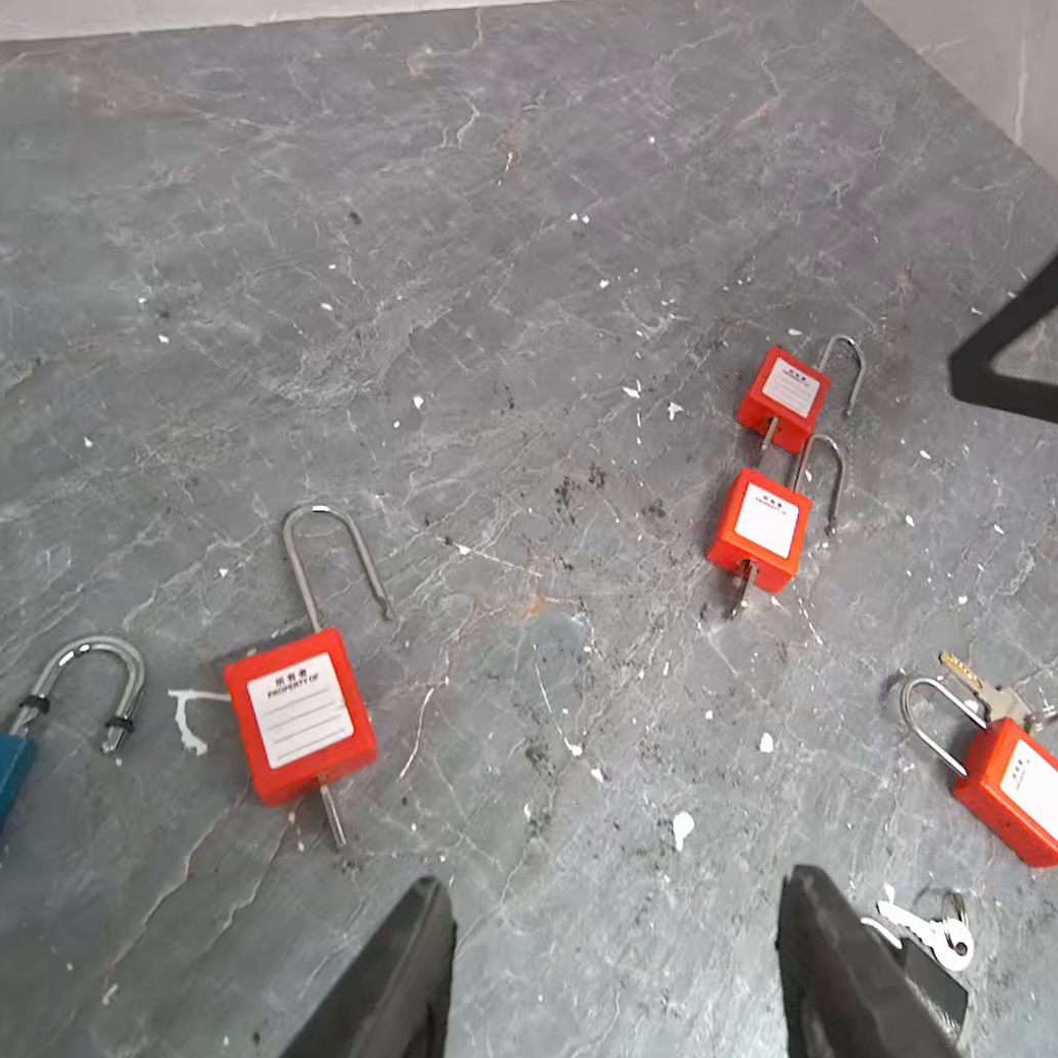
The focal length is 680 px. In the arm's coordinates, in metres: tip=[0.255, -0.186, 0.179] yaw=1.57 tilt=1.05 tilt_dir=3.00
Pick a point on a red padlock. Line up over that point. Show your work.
Red padlock: pixel (298, 700)
Where the gripper would land: (497, 971)
Error right in the image ≈ -0.077 m
Error up in the image ≈ 0.074 m
Image right, in the arm's axes = (cos(yaw), sin(yaw)) = (cos(1.57), sin(1.57)) = (0.001, 1.000)
Image up, in the arm's axes = (-sin(yaw), cos(yaw)) = (-1.000, 0.001)
Move = error right × image right + error up × image up = -0.077 × (0.001, 1.000) + 0.074 × (-1.000, 0.001) = (-0.074, -0.077) m
Target = tip + move = (0.255, -0.186) + (-0.074, -0.077) = (0.181, -0.263) m
Length of the move = √((-0.074)² + (-0.077)²) = 0.107 m
Lined up to begin with (within 0.02 m)? 0.107 ≥ 0.02, so no
